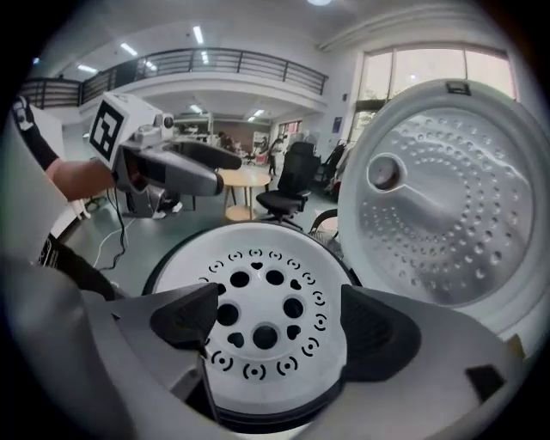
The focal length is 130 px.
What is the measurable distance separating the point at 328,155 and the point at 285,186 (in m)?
3.233

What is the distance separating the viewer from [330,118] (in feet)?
11.969

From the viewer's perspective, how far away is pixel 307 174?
1.756 m

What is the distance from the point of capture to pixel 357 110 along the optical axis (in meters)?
2.998

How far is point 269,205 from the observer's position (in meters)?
1.701

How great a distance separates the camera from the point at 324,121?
3928 millimetres

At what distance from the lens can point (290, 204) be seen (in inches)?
67.80

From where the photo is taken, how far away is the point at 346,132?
3442 mm

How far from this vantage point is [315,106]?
366.3 centimetres

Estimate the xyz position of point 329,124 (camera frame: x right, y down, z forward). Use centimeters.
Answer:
(187.9, -342.1, 375.9)

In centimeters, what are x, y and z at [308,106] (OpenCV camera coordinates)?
(113.6, -403.6, 365.0)

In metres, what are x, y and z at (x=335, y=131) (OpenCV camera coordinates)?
(1.988, -3.000, 3.628)

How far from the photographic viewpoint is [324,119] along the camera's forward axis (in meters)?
3.917
